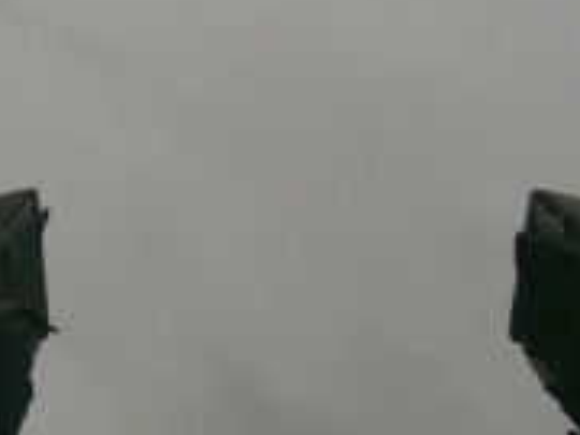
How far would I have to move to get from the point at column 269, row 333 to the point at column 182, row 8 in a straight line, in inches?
roughly 4.6 inches

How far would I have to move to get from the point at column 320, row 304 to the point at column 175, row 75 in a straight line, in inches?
roughly 3.4 inches

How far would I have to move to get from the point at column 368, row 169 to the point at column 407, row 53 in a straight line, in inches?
roughly 1.8 inches

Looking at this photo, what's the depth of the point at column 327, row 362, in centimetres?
Maybe 17.0 centimetres.

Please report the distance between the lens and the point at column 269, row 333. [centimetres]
Roughly 17.3 centimetres.

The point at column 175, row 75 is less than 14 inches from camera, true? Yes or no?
yes

